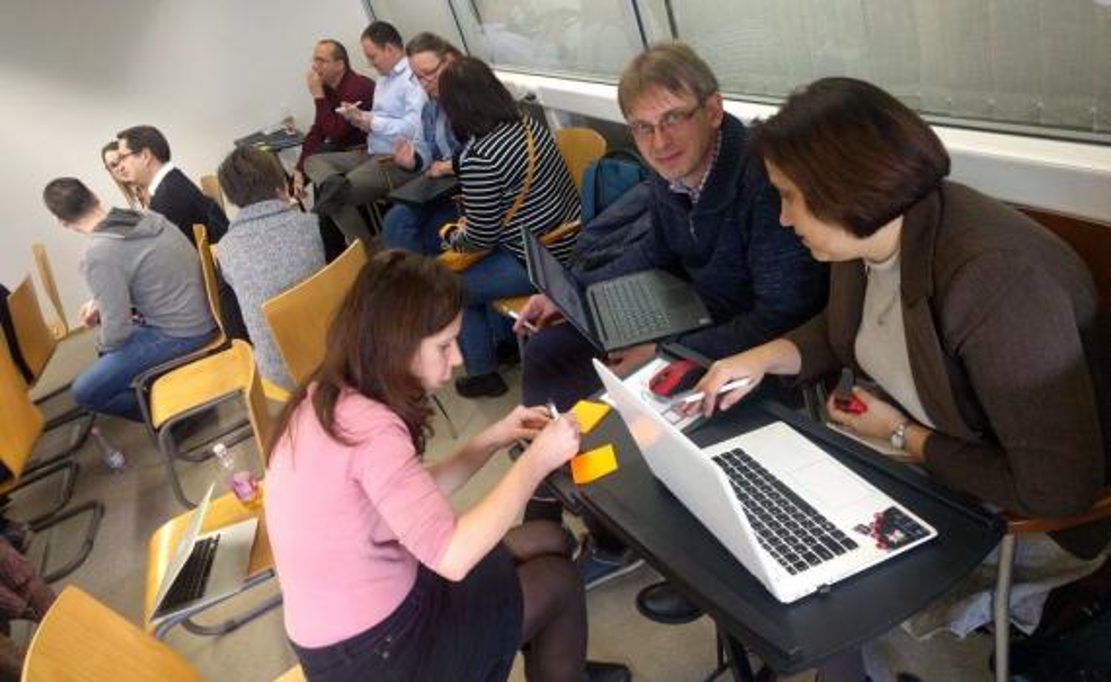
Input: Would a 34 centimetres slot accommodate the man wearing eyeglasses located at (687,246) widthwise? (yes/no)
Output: no
